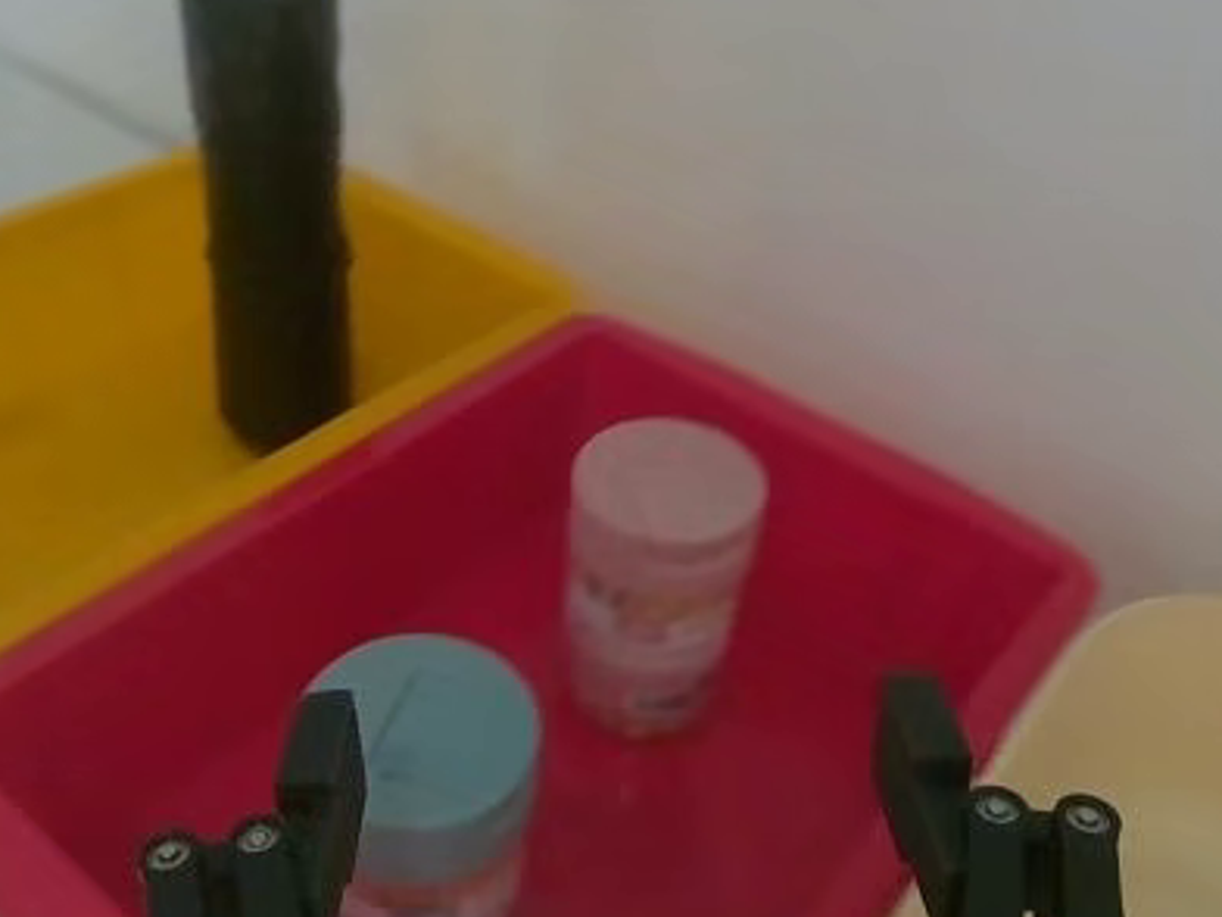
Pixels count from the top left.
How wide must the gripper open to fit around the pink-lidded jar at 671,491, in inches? Close to 1.7 inches.
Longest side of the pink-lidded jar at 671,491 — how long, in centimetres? It's 8.6 centimetres long.
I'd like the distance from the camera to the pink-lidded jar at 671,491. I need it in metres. Around 0.308 metres.
